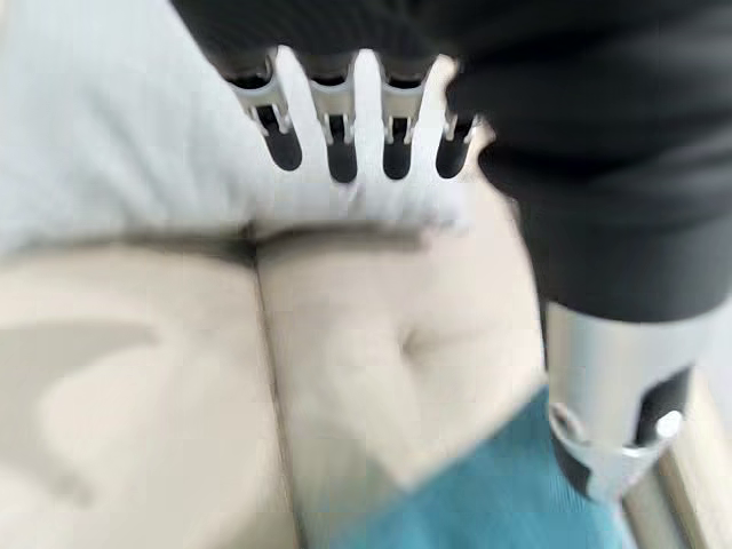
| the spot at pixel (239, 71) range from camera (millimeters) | 96 |
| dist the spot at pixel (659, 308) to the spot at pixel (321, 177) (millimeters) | 355 |
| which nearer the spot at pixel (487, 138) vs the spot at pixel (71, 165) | spot at pixel (487, 138) |
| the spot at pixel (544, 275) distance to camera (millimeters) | 70 |
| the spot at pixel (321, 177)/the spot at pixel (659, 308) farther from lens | spot at pixel (321, 177) |
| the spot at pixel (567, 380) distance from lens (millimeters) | 77 |
